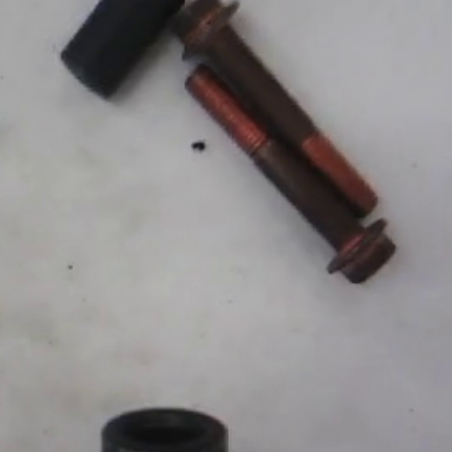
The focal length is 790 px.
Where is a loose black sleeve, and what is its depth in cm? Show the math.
Pixel: (120, 26)
Edges: (95, 5), (150, 46)
Apparent size = sqrt((150 - 95)^2 + (46 - 5)^2) = 69 px
Actual size: about 1.8 cm
Depth = focal length * actual size / apparent size = 790 * 1.8 / 69 = 20.6 cm
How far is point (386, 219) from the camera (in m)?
0.23
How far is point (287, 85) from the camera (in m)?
0.23
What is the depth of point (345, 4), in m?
0.22
